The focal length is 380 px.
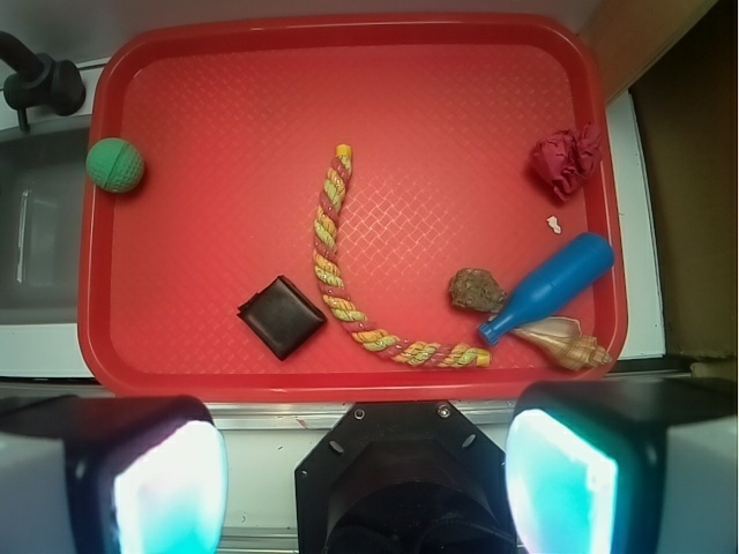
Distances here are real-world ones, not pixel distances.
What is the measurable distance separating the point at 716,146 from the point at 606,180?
7.5 cm

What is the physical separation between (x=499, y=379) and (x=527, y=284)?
71 millimetres

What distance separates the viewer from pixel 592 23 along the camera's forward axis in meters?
0.287

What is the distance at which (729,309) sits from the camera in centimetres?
23.3

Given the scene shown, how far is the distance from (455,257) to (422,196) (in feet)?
0.178

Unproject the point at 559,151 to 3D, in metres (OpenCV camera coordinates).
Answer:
(0.153, -0.096, 0.272)

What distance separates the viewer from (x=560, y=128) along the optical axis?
29.9cm

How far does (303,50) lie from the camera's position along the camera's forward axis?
31.2 centimetres

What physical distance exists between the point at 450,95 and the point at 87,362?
1.169 ft

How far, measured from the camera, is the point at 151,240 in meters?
0.301

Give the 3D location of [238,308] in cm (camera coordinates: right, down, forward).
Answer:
(-8.2, 1.9, 27.5)

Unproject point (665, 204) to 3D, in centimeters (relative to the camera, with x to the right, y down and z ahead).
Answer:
(24.8, -6.1, 28.2)

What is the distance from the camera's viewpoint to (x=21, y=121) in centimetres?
31.0

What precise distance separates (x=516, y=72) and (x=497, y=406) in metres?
0.270

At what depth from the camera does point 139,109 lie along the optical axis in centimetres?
31.3

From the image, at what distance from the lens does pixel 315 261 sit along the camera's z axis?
0.288 meters

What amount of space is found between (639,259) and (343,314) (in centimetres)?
23.9

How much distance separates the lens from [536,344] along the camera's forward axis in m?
0.272
